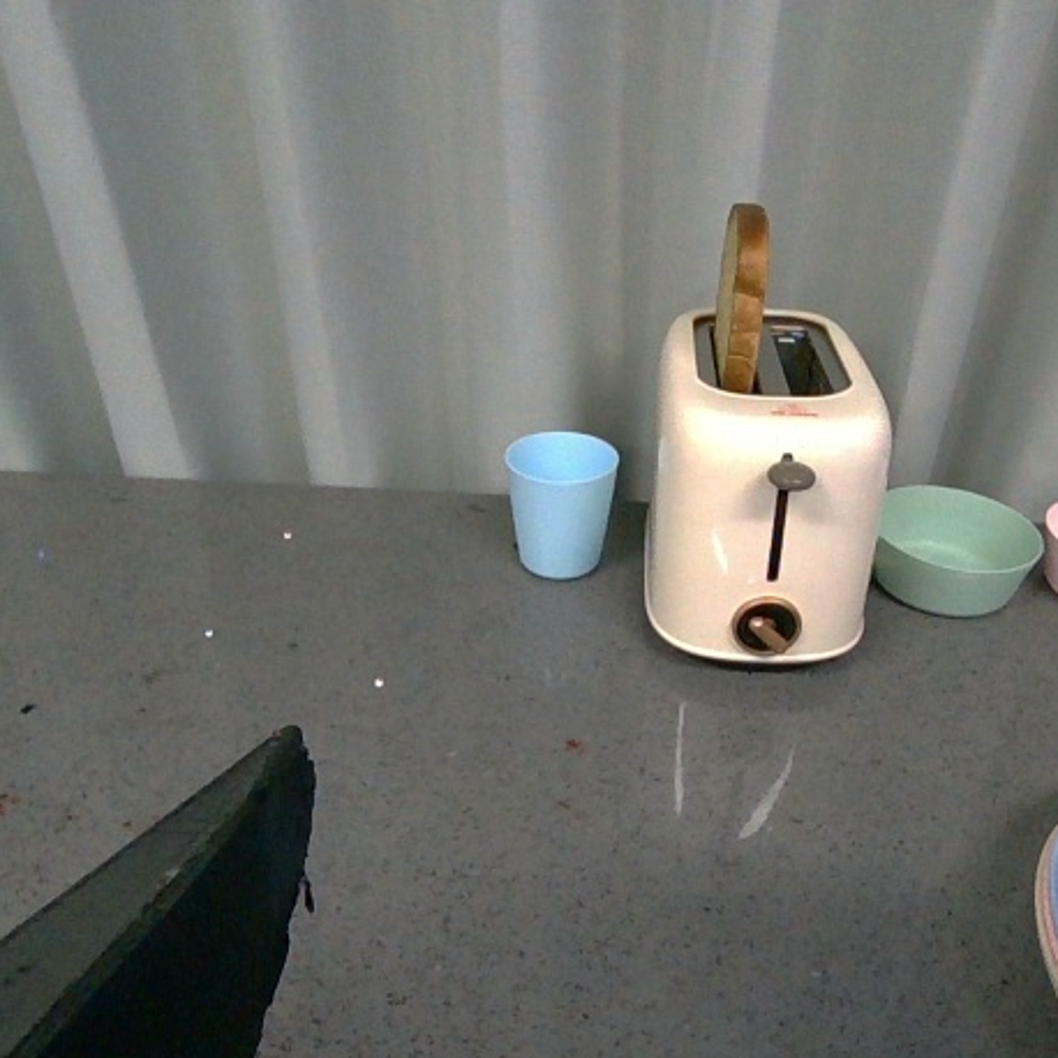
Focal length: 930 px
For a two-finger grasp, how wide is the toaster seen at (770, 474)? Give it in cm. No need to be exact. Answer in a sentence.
To fit around the toaster seen at (770, 474), the fingers should spread 13 cm.
